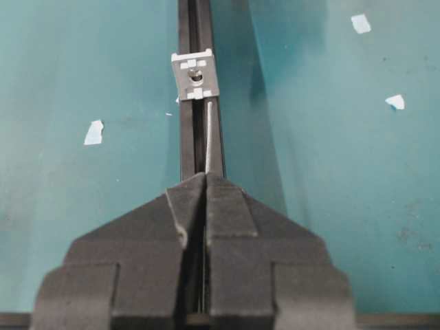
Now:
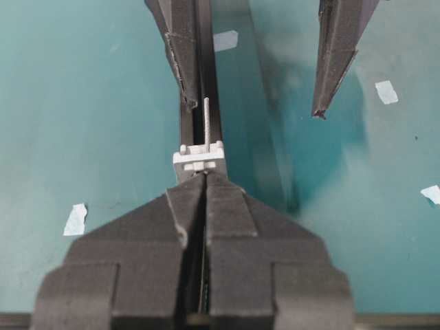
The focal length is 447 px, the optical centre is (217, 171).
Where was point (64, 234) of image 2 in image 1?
[84, 145]
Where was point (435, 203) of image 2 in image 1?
[397, 108]
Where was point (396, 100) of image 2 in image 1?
[368, 29]
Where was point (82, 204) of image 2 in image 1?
[98, 122]
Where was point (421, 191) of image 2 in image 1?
[386, 100]
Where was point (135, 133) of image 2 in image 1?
[142, 66]
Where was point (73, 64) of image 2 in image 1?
[86, 13]
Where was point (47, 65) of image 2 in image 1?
[63, 15]
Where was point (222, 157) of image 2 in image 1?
[210, 56]
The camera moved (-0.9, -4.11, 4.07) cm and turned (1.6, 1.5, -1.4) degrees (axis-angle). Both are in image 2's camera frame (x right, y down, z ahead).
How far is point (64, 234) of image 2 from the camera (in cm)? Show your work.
In image 1: (84, 145)
Lens distortion: small
Corrected for the turn = (84, 145) rotated by (-1.6, -1.5, 1.4) degrees = (72, 154)
Parallax in y = 154 - 234 = -80 px
Pixels from centre = 154 - 171 = -17 px
Depth = (focal length * move down - pixels from centre * move ahead) / parallax = (447 * (-4.11) - (-17) * 4.07) / (-80) = (-1837.17 - (-69.19)) / (-80) = -1767.98 / (-80) = 22.1 cm
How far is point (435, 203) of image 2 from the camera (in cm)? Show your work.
In image 1: (397, 108)
Lens distortion: small
Corrected for the turn = (397, 108) rotated by (-1.6, -1.5, 1.4) degrees = (384, 125)
Parallax in y = 125 - 203 = -78 px
Pixels from centre = 125 - 171 = -46 px
Depth = (focal length * move down - pixels from centre * move ahead) / parallax = (447 * (-4.11) - (-46) * 4.07) / (-78) = (-1837.17 - (-187.22)) / (-78) = -1649.95 / (-78) = 21.2 cm
